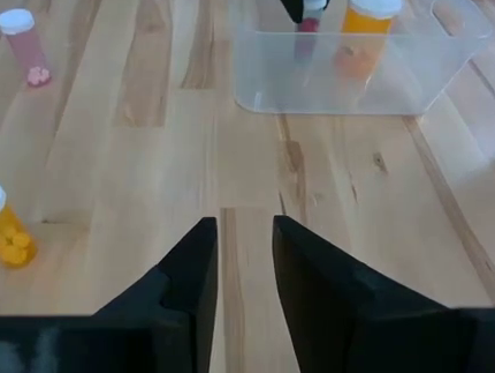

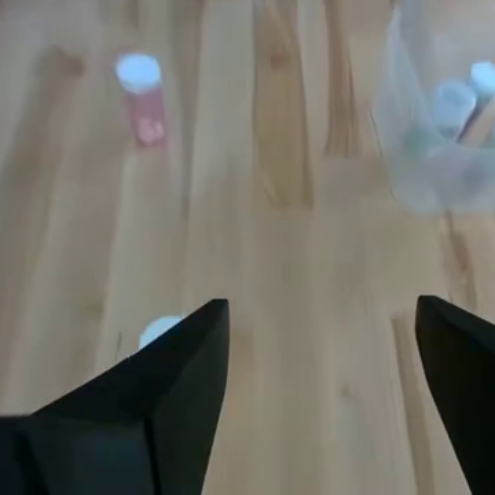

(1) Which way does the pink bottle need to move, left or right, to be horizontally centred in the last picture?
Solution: right
